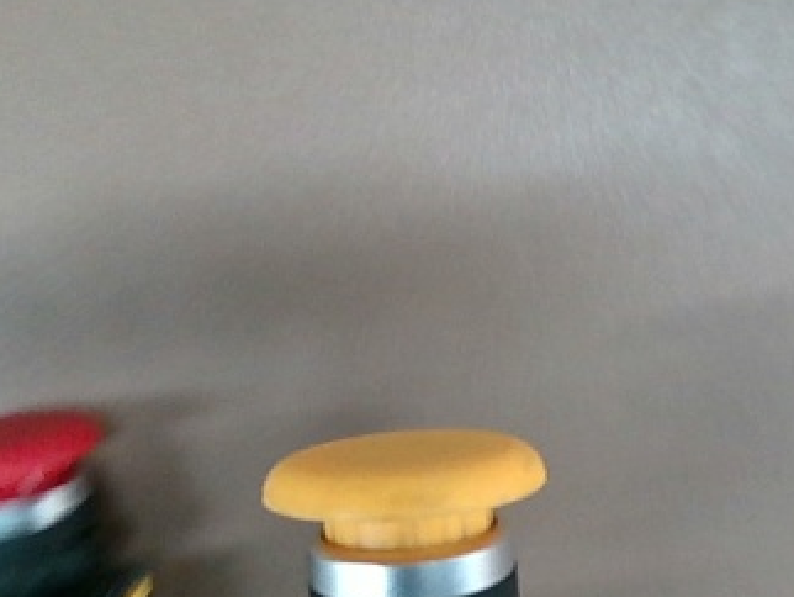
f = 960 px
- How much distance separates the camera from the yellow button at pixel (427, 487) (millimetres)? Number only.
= 132
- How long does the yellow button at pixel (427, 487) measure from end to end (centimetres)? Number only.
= 3.9
